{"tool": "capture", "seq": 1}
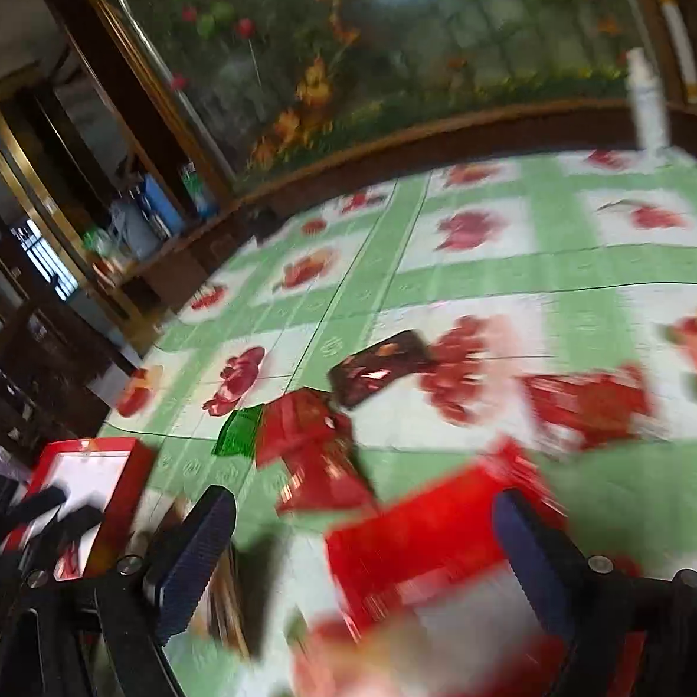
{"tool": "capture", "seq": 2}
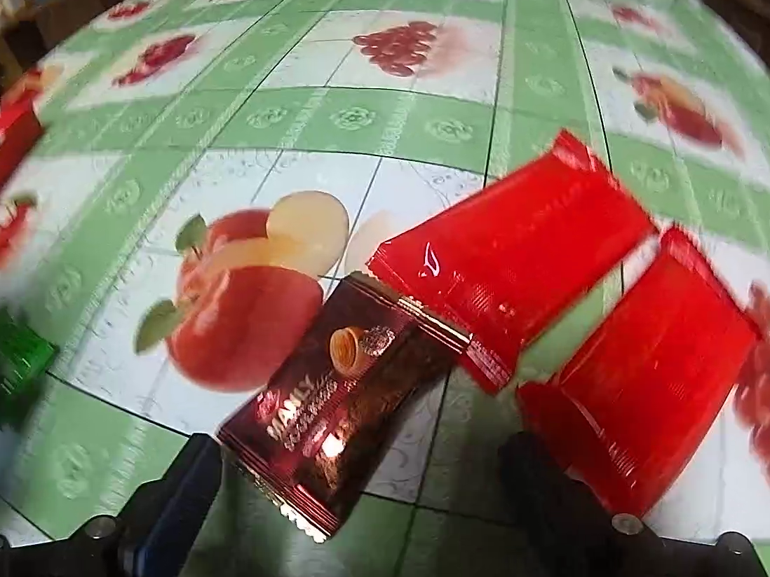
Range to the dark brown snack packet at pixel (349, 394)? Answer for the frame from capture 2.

4.7 inches

